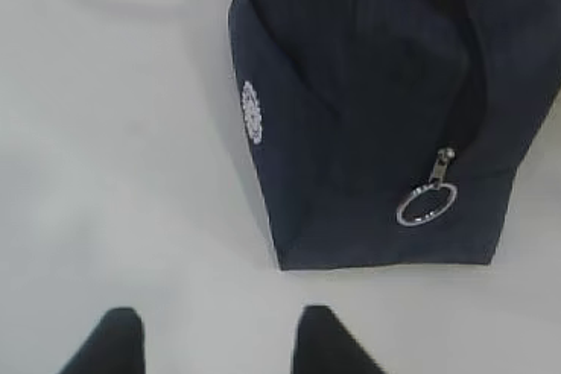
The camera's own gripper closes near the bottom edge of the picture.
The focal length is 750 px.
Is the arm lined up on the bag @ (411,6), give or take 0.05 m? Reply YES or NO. NO
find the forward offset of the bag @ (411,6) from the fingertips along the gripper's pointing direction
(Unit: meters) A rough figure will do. 0.21 m
